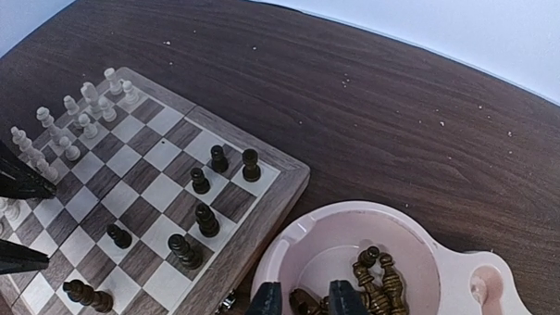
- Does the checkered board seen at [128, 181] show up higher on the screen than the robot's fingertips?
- Yes.
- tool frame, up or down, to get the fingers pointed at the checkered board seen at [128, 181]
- To aim directly at the checkered board seen at [128, 181], the end effector must shift, in its own frame, down.
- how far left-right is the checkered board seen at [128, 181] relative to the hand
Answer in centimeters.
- 16.4 centimeters to the left, more or less.
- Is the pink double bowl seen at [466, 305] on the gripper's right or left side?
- Going by the photo, right.
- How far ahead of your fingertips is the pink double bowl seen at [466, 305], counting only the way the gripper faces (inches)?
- 2.2 inches in the pointing direction.
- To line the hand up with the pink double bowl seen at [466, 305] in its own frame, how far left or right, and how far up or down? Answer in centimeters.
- It's 12.2 centimeters to the right and 10.9 centimeters down in the gripper's frame.
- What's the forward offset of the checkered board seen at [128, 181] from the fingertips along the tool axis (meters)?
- 0.157 meters more.
